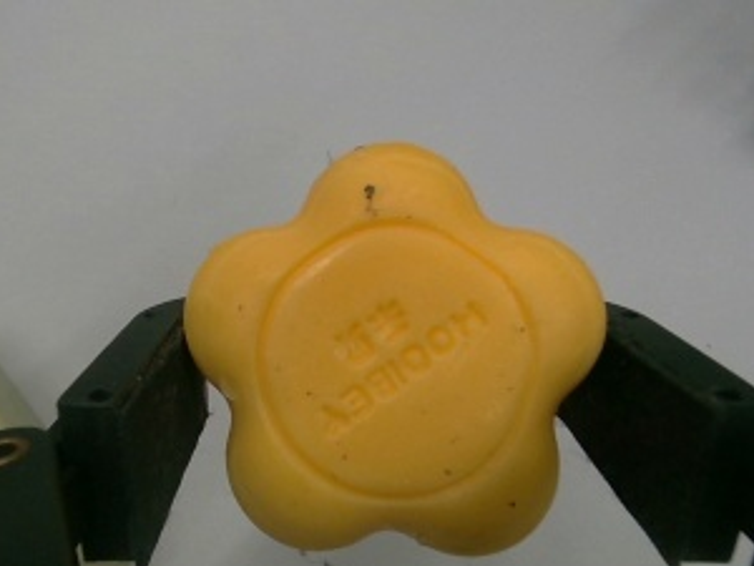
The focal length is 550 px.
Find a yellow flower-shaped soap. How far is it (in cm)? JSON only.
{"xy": [395, 320], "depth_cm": 6.8}
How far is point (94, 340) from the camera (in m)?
0.209
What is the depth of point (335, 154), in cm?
24.8
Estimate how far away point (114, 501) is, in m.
0.067
